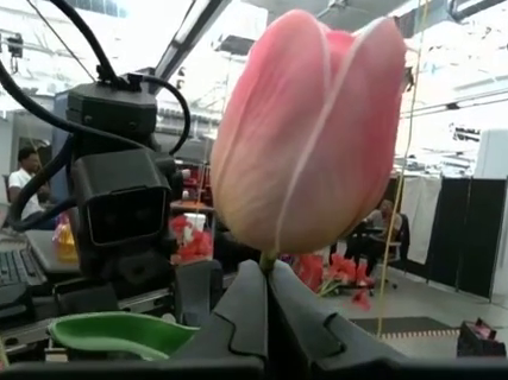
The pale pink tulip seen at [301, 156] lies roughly 3.7 cm from the fingertips.
